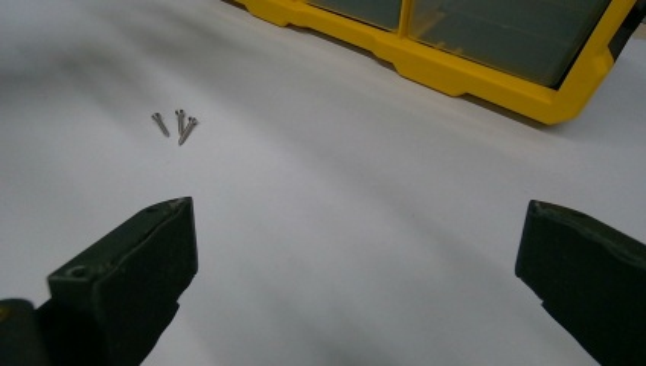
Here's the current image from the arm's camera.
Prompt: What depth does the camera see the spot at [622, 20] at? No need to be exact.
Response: The spot at [622, 20] has a depth from the camera of 7 inches.

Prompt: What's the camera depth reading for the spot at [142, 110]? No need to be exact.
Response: The scene depth at the spot at [142, 110] is 11 inches.

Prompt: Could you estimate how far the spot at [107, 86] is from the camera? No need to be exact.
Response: The distance between the lens and the spot at [107, 86] is 12 inches.

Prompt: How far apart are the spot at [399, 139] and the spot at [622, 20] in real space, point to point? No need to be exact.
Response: The Euclidean distance from the spot at [399, 139] to the spot at [622, 20] measures 5 inches.

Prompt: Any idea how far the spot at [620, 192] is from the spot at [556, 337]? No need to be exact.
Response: The distance of the spot at [620, 192] from the spot at [556, 337] is about 4 inches.

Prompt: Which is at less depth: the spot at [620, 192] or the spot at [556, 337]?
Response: For the spot at [620, 192] versus the spot at [556, 337], closer to the camera is the spot at [556, 337].

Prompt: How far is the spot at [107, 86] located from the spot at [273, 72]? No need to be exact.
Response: The segment joining the spot at [107, 86] and the spot at [273, 72] has a length of 6 inches.

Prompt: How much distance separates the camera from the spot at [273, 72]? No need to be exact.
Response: The range from the camera to the spot at [273, 72] is 11 inches.

